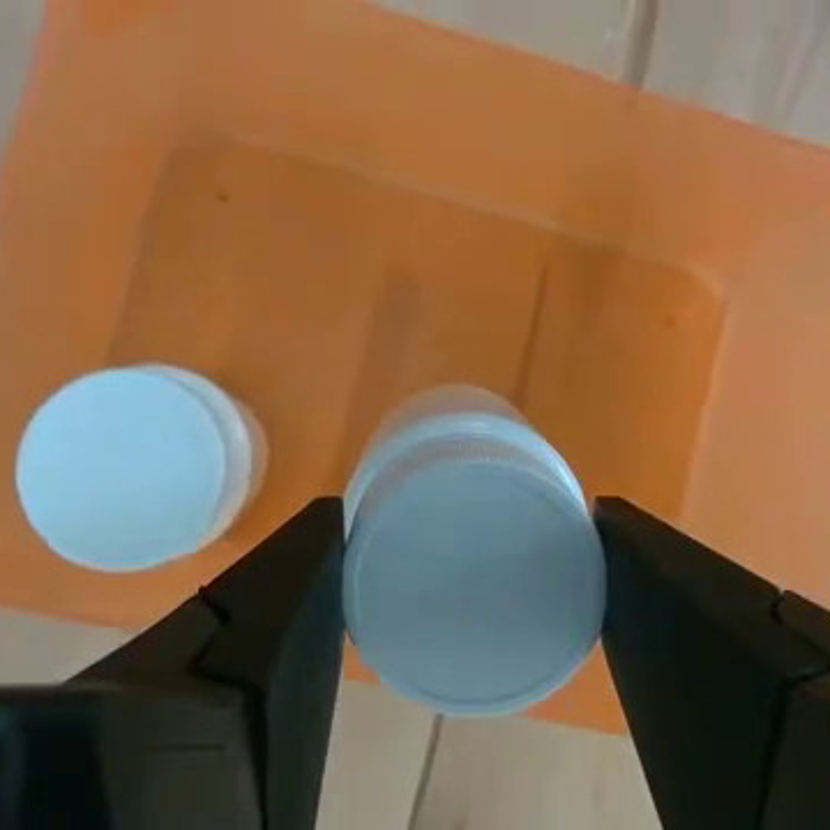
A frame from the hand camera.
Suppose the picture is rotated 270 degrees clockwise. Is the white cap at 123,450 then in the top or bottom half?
bottom
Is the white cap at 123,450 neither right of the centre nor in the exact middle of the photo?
yes
